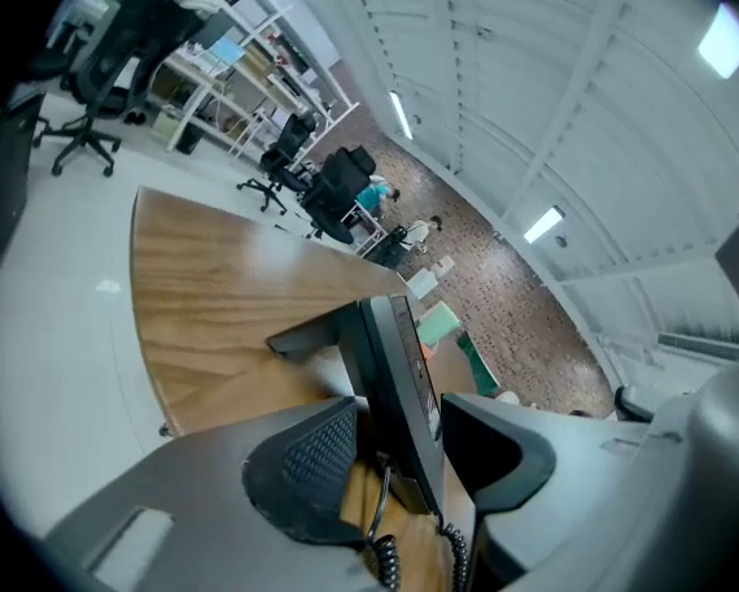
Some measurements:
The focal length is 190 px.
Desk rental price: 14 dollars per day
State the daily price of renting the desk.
14 dollars
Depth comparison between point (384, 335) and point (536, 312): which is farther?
Point (536, 312) is more distant.
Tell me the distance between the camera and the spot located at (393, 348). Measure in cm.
13cm.
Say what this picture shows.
A gripper's two fingers are on either side of a dark device on a wooden desk in a large office or workshop.
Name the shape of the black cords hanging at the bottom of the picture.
Coiled, like a spring
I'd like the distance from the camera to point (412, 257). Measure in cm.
Looks like 360cm.
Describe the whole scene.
The view is tilted, showing a large room with a pale floor, a brick wall and a white ceiling with bright lights. A wooden desk holds a dark device with cords, framed by the gripper's fingers. Black office chairs, white shelving and a few people are in the background.
